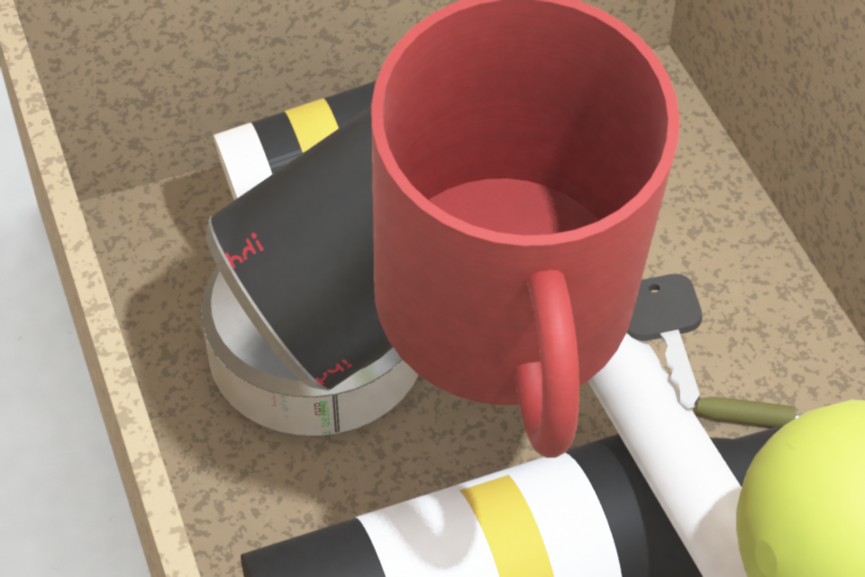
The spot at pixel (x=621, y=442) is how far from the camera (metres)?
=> About 0.585 meters.
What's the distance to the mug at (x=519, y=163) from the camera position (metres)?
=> About 0.549 meters.
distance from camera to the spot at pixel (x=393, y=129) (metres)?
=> About 0.490 meters.
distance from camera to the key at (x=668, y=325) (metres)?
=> About 0.583 meters.
